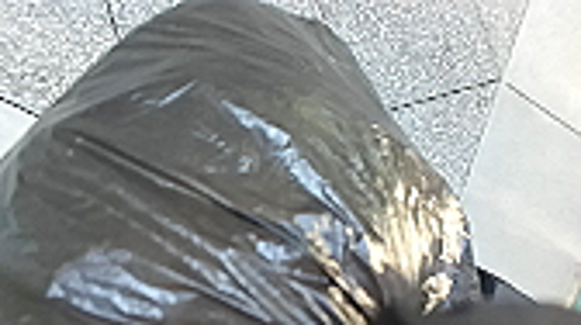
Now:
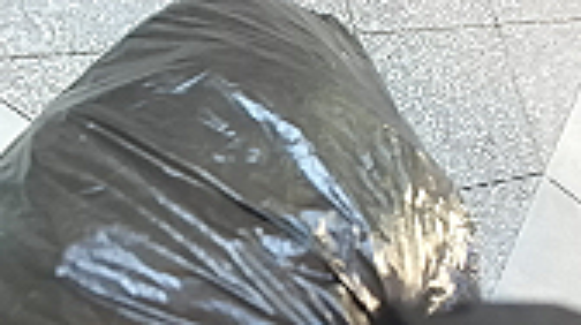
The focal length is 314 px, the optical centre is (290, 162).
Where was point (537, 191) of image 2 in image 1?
[496, 97]
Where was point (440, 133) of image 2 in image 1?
[398, 45]
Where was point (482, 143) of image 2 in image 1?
[440, 53]
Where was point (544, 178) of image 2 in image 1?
[502, 84]
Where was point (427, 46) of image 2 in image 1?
out of view
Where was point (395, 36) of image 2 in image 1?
out of view
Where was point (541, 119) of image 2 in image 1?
[496, 25]
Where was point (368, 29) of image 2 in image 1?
out of view
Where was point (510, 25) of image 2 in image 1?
out of view
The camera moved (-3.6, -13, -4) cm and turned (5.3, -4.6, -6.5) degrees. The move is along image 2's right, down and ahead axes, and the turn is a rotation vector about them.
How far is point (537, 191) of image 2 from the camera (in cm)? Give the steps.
Match in image 1: (496, 97)
Lens distortion: small
With the camera's turn undone = (496, 97) rotated by (-5.3, 4.6, 6.5) degrees = (536, 150)
Parallax in y = 150 − 191 = -41 px
Pixels from centre = 150 − 162 = -12 px
Depth = (focal length × move down − pixels from centre × move ahead) ÷ parallax = (314 × (-13) − (-12) × (-4)) ÷ (-41) = (-4082 − 48) ÷ (-41) = -4130 ÷ (-41) = 100.7 cm
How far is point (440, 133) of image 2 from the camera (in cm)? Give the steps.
Match in image 1: (398, 45)
Lens distortion: small
With the camera's turn undone = (398, 45) rotated by (-5.3, 4.6, 6.5) degrees = (435, 88)
Parallax in y = 88 − 133 = -45 px
Pixels from centre = 88 − 162 = -74 px
Depth = (focal length × move down − pixels from centre × move ahead) ÷ parallax = (314 × (-13) − (-74) × (-4)) ÷ (-45) = (-4082 − 296) ÷ (-45) = -4378 ÷ (-45) = 97.3 cm
